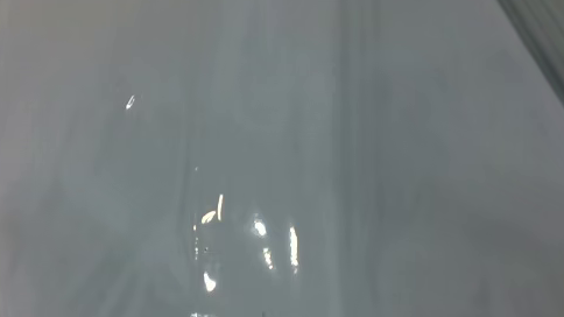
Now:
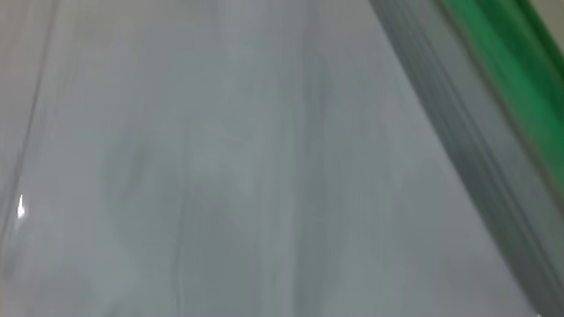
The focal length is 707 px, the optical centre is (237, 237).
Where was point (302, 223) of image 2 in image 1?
[340, 157]
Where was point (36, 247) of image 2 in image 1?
[1, 199]
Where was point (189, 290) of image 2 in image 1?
[199, 240]
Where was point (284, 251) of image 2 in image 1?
[319, 190]
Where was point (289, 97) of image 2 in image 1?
[316, 10]
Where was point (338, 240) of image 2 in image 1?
[388, 175]
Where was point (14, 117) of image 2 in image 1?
out of view
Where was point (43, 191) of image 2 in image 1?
[4, 134]
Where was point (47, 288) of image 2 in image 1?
[18, 244]
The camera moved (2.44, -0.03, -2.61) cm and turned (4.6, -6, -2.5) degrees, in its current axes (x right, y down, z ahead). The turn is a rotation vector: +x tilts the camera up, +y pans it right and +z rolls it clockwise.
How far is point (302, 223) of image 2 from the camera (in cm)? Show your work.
Same point in image 1: (340, 157)
Lens distortion: small
With the camera's turn undone = (340, 157) rotated by (-4.6, 6, 2.5) degrees = (419, 219)
Disparity in x = 419 − 302 = 117 px
Pixels from centre = 419 − 237 = 182 px
Depth = (focal length × move right − pixels from centre × move ahead) / disparity = (707 × 2.44 − 182 × (-2.61)) / 117 = (1725.08 − (-475.02)) / 117 = 2200.1 / 117 = 18.8 cm
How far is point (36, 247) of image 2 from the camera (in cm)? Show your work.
Same point in image 1: (1, 199)
Lens distortion: small
With the camera's turn undone = (1, 199) rotated by (-4.6, 6, 2.5) degrees = (82, 248)
Disparity in x = 82 − 36 = 46 px
Pixels from centre = 82 − 237 = -155 px
Depth = (focal length × move right − pixels from centre × move ahead) / disparity = (707 × 2.44 − (-155) × (-2.61)) / 46 = (1725.08 − 404.55) / 46 = 1320.53 / 46 = 28.7 cm
